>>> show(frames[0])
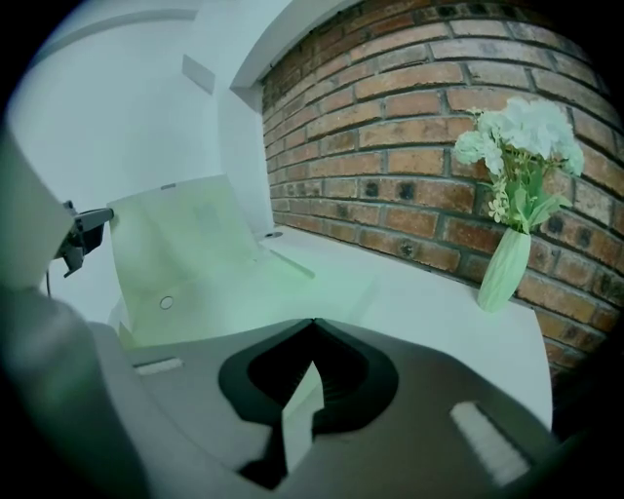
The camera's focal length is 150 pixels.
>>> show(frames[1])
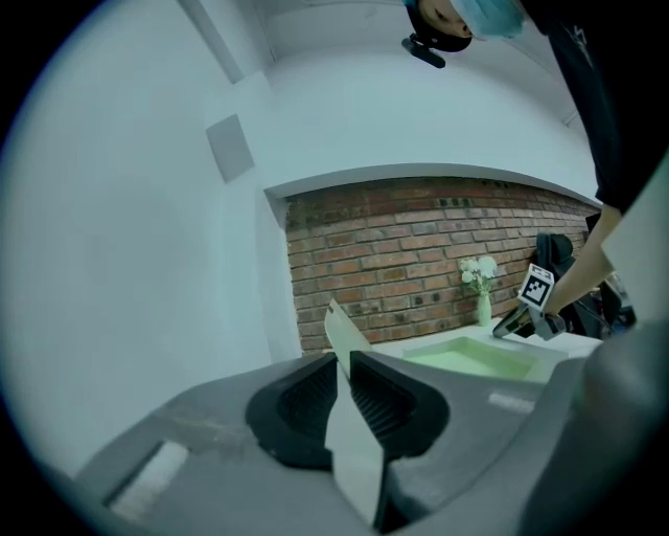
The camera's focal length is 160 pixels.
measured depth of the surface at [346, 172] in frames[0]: 333 millimeters
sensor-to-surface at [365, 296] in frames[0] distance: 222 millimeters
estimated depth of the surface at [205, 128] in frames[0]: 456 millimeters
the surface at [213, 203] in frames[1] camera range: 409 millimeters
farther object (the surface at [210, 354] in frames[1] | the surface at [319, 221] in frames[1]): the surface at [319, 221] in frames[1]
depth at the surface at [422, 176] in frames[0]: 216 millimeters
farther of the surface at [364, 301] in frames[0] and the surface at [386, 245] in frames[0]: the surface at [386, 245] in frames[0]
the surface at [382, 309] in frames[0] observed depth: 195 millimeters
